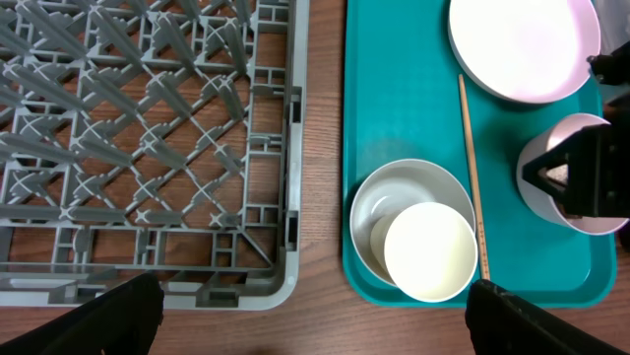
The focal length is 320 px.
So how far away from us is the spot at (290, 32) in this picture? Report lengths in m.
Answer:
about 0.289 m
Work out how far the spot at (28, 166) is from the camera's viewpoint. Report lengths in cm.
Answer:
about 29.9 cm
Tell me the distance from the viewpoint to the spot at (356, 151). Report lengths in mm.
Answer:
about 345 mm
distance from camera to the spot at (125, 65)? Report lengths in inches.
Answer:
about 12.7 in
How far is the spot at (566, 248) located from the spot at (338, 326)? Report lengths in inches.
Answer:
about 10.7 in
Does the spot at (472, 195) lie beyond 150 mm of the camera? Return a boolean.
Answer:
true
